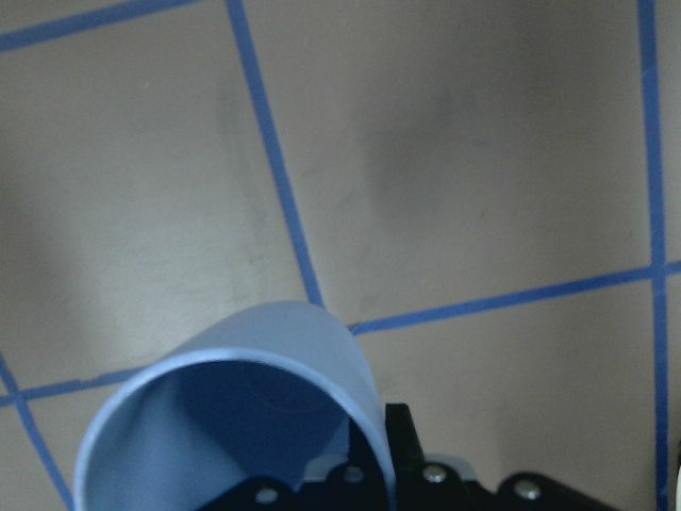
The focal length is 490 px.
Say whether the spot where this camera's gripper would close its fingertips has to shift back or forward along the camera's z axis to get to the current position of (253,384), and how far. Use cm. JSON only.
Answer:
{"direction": "forward", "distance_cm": 5.4}

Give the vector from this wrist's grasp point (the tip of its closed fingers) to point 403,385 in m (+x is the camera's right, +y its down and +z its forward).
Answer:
(0.034, 0.040, 0.209)

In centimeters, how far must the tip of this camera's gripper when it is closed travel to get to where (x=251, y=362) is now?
7.6

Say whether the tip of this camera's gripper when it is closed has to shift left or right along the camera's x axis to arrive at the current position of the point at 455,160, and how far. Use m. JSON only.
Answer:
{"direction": "right", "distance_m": 0.060}

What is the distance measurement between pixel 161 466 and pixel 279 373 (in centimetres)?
6.8

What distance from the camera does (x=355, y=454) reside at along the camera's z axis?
12.6cm

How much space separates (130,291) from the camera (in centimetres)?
34.6

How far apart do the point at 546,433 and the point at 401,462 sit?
0.309 meters

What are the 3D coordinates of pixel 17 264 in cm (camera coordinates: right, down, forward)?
(-22.5, 0.6, 34.1)

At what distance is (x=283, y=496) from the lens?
106 millimetres

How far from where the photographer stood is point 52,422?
1.255 feet

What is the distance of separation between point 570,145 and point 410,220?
4.36 inches

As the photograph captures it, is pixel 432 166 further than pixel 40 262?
No

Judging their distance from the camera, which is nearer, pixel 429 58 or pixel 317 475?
pixel 317 475

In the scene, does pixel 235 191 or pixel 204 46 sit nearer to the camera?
pixel 204 46

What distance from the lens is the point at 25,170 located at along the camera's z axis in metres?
0.320

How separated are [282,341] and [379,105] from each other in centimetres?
21.0

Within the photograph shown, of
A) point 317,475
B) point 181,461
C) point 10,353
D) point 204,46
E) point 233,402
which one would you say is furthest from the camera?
point 10,353

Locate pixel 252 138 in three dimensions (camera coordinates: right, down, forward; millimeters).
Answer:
(-57, -74, 313)

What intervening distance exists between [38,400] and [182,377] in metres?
0.276

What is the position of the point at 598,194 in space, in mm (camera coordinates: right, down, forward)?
(167, -40, 322)

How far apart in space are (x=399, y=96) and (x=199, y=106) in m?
0.124

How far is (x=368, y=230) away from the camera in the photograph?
0.331 metres

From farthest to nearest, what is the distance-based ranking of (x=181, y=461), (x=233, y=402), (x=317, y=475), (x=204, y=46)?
(x=204, y=46) → (x=233, y=402) → (x=181, y=461) → (x=317, y=475)

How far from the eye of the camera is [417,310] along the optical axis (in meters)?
0.349

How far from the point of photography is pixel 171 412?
0.550 feet

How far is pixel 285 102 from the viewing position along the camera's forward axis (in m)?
0.305
